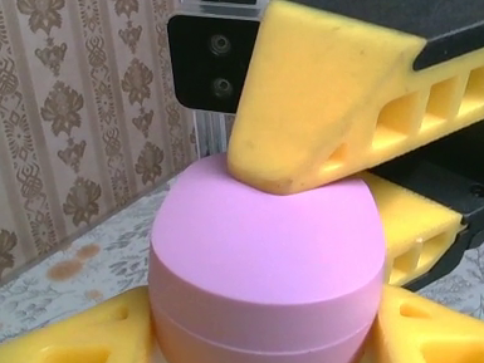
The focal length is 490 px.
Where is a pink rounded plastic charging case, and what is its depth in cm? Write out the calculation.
Position in the image: (267, 280)
Edges: (149, 267), (378, 309)
Size in pixels = √((378 - 149)² + (309 - 267)²) = 233 px
Physical size ≈ 3.6 cm
Depth = focal length × physical size / size in pixels = 490 × 3.6 / 233 = 7.6 cm
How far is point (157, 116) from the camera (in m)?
0.801
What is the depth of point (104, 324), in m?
0.078
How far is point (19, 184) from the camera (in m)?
0.598
